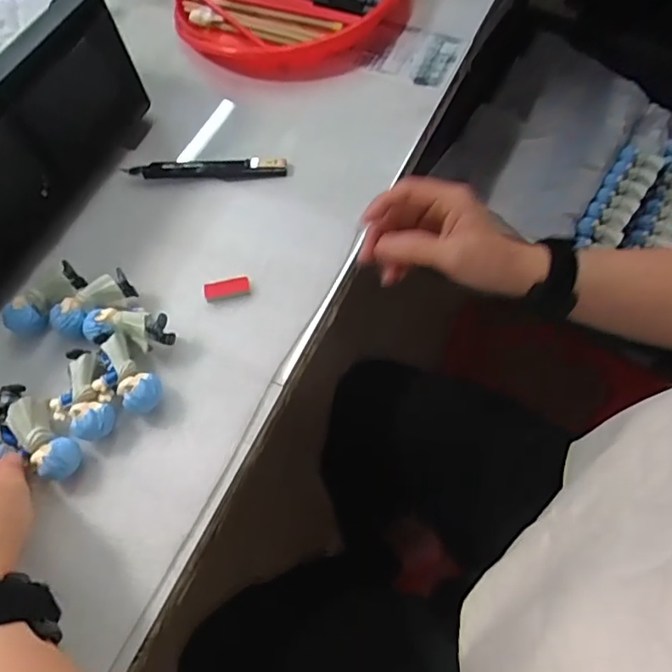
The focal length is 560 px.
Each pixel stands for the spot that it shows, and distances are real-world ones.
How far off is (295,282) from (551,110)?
0.535 meters

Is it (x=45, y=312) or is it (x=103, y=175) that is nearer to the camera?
(x=45, y=312)

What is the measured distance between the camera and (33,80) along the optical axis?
1.409ft

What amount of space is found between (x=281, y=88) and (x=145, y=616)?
459 mm

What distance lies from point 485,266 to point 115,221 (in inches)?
11.70

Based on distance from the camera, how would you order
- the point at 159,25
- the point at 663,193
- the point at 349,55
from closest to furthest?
the point at 349,55, the point at 159,25, the point at 663,193

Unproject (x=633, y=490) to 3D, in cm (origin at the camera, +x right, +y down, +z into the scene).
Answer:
(15.2, 7.8, 28.4)

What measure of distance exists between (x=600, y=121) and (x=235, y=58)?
51.3cm

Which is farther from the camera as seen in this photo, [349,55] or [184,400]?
[349,55]

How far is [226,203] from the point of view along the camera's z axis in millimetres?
467

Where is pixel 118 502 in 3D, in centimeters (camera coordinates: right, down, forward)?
(-14.0, 10.8, 36.0)

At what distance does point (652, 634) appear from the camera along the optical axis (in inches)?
8.22

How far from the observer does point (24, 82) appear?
0.424m

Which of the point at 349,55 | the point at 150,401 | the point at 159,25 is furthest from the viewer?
the point at 159,25

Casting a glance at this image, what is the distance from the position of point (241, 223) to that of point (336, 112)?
16.1 centimetres

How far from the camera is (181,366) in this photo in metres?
0.403

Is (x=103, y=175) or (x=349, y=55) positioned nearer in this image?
(x=103, y=175)

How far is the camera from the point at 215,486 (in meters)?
0.362

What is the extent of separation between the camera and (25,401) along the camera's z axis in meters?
0.365

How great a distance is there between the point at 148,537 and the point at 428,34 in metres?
0.515

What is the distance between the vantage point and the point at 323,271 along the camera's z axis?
0.432m

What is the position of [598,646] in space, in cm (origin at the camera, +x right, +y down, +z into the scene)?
(10.4, 12.3, 22.0)

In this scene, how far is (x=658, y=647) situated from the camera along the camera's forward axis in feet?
0.662
